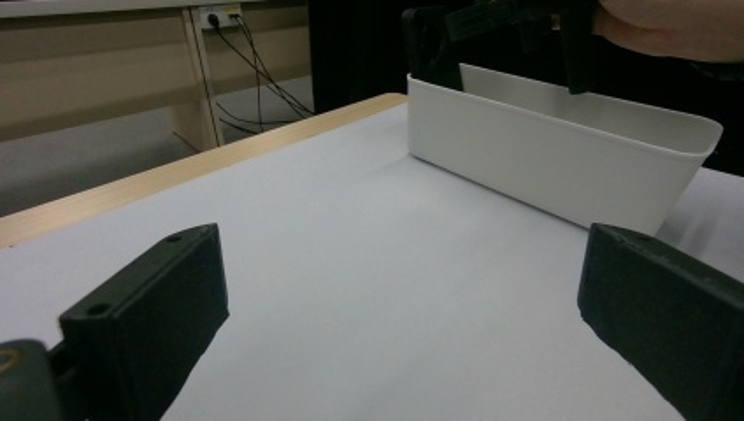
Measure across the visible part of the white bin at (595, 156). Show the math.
True size: about 25.7 cm
Opposite edges: (409, 119), (688, 181)
Size in the image = sqrt((688 - 409)^2 + (181 - 119)^2) = 286 px
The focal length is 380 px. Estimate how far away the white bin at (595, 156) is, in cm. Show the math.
Depth = focal length * true size / size in the image = 380 * 25.7 / 286 = 34.1 cm
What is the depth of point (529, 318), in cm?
26.9
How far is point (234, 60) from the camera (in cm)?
163.8
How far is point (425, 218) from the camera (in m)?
0.364
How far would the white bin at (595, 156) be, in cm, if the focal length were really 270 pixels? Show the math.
Depth = focal length * true size / size in the image = 270 * 25.7 / 286 = 24.3 cm
